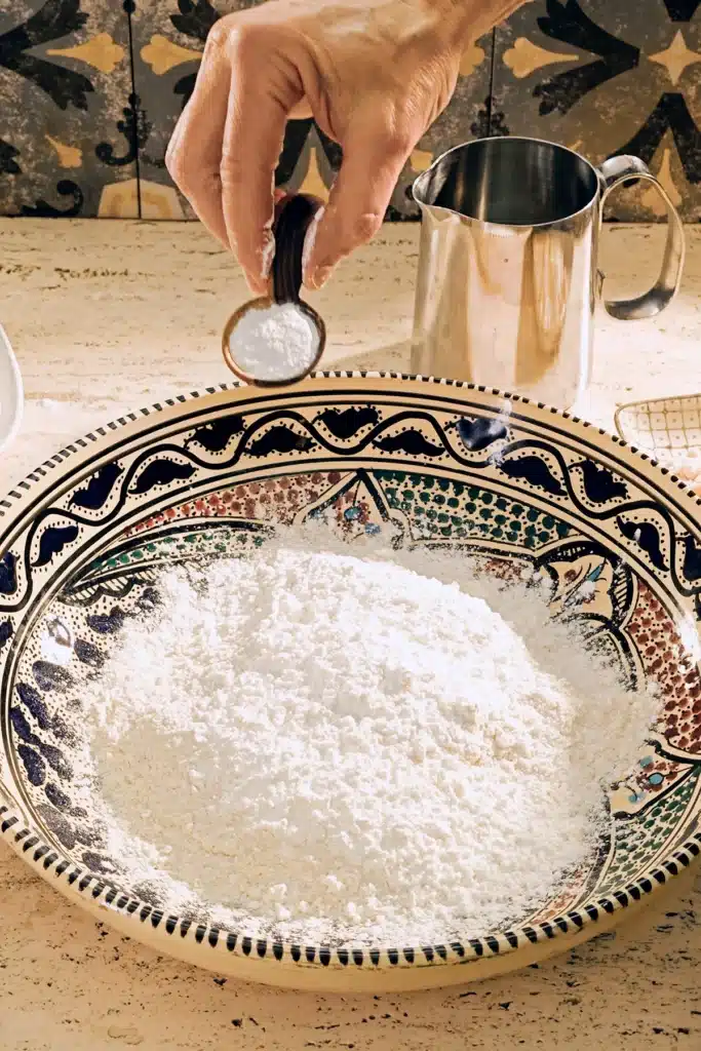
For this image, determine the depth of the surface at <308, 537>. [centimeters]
78.4 cm
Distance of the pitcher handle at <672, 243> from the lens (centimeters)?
87.8 cm
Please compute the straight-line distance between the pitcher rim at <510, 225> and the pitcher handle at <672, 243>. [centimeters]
10.9 cm
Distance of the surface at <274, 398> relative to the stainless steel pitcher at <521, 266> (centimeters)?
12.6 cm
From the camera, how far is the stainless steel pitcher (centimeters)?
80.6 cm
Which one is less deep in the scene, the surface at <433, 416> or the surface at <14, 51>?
the surface at <433, 416>
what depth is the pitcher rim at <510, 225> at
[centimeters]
81.1 cm
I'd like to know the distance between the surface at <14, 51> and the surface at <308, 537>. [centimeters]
37.9 cm
